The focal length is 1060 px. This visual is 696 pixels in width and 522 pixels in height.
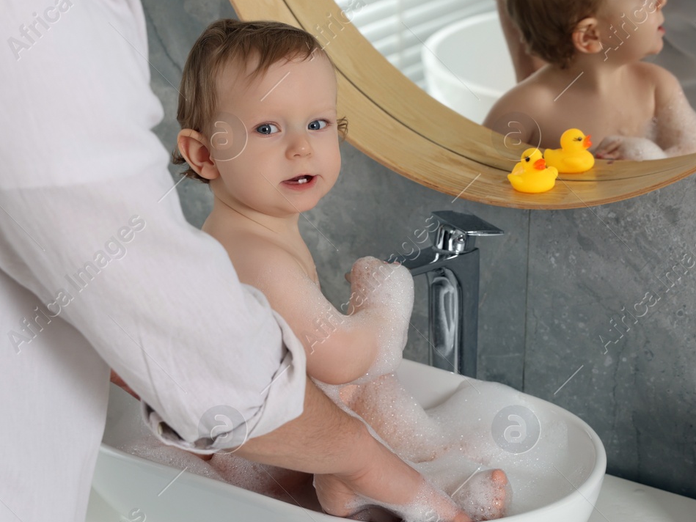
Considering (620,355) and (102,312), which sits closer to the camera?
(102,312)

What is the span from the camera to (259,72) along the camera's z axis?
1.04 m

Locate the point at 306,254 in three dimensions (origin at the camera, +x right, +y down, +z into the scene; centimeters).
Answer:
(-4, -1, 115)

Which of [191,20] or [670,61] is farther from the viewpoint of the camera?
[191,20]

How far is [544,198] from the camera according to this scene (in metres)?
1.20

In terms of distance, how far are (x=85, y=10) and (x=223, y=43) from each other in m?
0.47

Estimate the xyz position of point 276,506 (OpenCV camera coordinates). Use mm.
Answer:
(-64, 222, 957)

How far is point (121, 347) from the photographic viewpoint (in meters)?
0.63

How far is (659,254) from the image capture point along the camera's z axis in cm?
115

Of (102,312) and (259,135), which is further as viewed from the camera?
(259,135)

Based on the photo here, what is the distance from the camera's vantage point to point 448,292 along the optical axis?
1.18 metres

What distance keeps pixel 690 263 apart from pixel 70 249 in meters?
0.75

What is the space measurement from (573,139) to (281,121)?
35 centimetres

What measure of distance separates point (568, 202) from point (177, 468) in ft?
1.67

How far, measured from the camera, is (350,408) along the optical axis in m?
1.19

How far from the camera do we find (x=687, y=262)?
1.13 metres

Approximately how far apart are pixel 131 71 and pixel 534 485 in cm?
67

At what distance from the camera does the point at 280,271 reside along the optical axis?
41.7 inches

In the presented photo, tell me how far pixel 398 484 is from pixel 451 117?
1.77 feet

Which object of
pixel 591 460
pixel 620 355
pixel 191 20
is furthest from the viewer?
pixel 191 20

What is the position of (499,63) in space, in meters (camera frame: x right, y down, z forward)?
(0.18, -0.24, 1.27)

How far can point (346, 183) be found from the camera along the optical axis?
1.39 meters

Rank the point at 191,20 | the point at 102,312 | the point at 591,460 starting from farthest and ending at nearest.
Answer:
the point at 191,20
the point at 591,460
the point at 102,312
